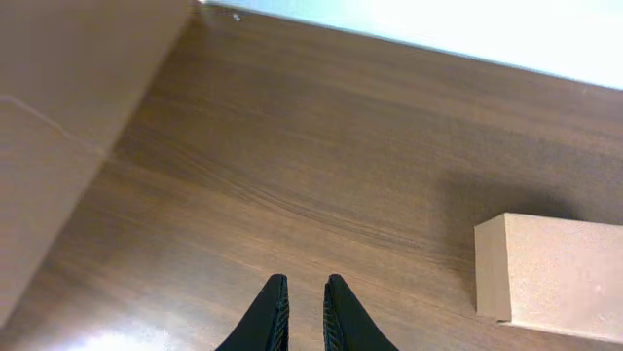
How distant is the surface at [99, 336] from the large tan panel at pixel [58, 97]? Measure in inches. 15.3
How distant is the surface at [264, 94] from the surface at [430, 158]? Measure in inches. 13.7
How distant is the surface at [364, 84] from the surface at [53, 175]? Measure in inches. 22.9
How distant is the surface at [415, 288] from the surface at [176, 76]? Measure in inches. 24.6
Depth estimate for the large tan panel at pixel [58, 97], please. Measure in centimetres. 50.8
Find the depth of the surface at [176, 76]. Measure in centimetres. 67.7
